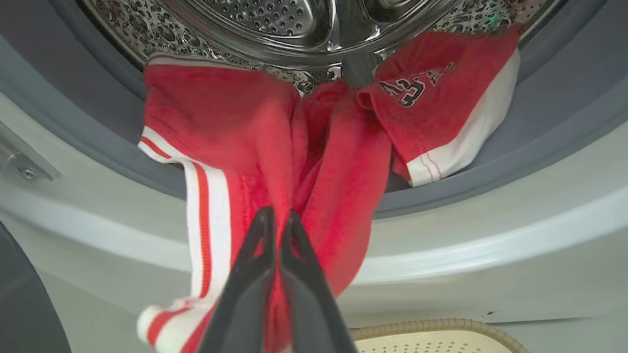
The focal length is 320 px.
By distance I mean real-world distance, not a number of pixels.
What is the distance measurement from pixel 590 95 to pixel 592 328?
49.0 centimetres

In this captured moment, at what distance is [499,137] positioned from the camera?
7.17 inches

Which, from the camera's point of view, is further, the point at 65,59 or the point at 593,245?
the point at 593,245

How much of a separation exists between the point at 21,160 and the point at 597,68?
0.309 m

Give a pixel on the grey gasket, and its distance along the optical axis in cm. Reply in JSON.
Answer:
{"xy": [580, 92], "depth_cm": 15.6}

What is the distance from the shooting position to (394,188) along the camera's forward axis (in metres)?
0.205

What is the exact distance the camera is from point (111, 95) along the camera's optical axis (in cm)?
17.7

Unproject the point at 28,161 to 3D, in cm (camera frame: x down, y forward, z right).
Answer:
(-0.9, 17.2, -17.3)

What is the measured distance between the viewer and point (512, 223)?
0.207 metres

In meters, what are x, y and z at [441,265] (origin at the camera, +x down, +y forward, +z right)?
(0.069, 0.250, 0.097)

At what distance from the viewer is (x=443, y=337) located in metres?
0.335

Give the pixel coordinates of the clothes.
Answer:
[256, 151]

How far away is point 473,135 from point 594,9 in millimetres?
84

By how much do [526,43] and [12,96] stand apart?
287mm

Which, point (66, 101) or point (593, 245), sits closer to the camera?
point (66, 101)

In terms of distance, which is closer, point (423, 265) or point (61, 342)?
point (61, 342)

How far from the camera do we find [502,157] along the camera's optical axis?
0.581 ft

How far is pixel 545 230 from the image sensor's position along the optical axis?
20.4 centimetres

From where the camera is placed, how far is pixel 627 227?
21.0 centimetres
